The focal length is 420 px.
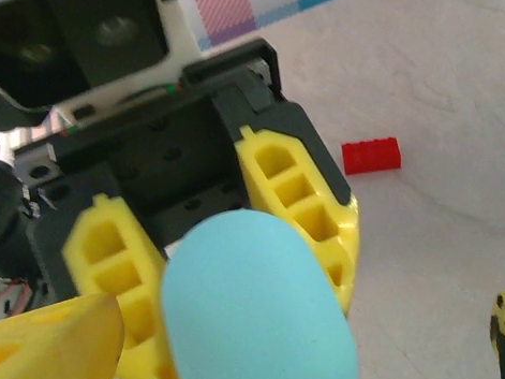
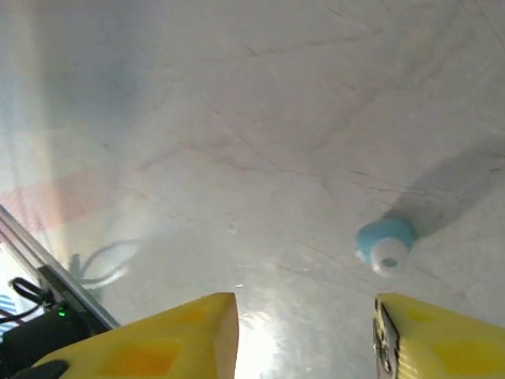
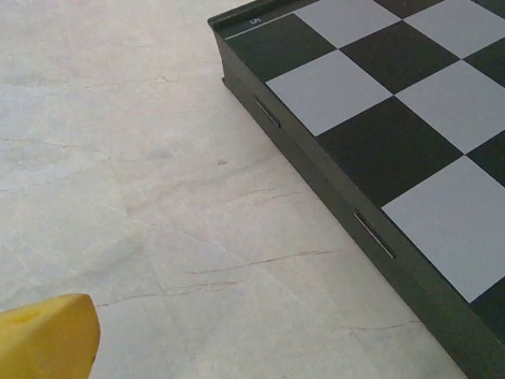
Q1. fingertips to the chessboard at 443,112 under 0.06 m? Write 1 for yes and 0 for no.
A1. 0

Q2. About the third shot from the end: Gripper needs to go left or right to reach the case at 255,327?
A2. left

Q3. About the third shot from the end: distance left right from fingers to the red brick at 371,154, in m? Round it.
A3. 0.08 to the right

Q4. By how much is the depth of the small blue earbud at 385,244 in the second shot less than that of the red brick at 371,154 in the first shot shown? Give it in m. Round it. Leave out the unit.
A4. 0.34

